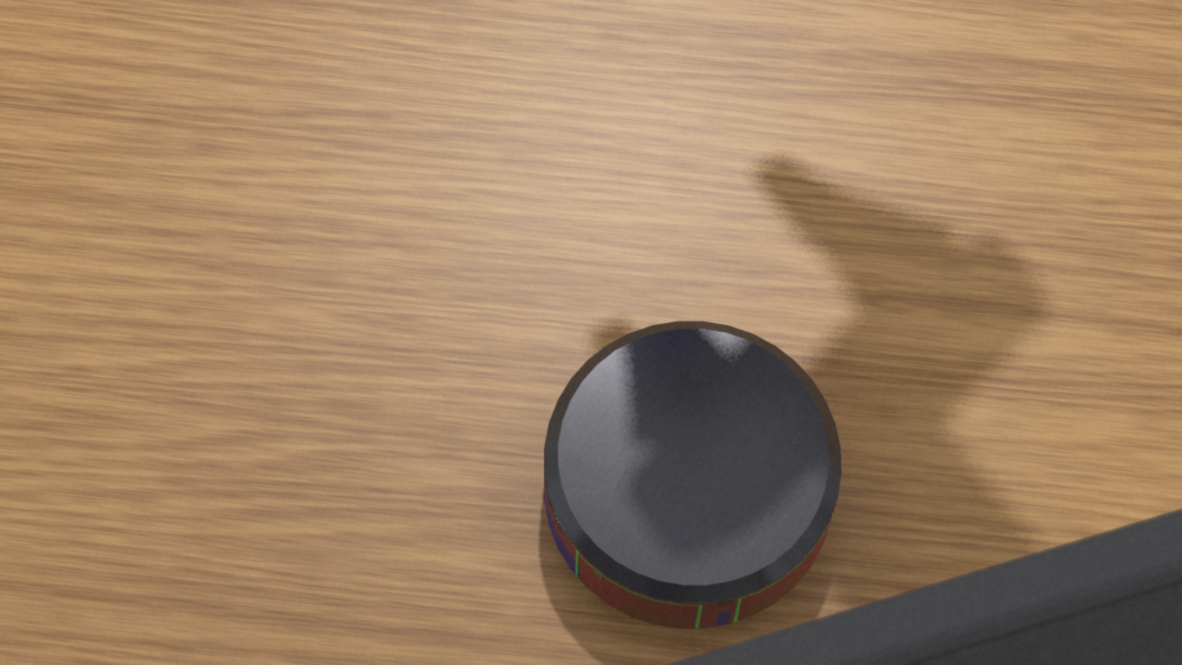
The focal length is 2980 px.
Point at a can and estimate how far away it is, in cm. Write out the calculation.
Location: (691, 474)
Endpoints: (692, 321), (692, 628)
Size in pixels = 628 - 321 = 307 px
Physical size: about 8.8 cm
Distance from the camera = focal length * physical size / size in pixels = 2980 * 8.8 / 307 = 85.4 cm
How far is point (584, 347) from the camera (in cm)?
89.5
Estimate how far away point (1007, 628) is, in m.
0.421
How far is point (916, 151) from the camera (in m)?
0.920
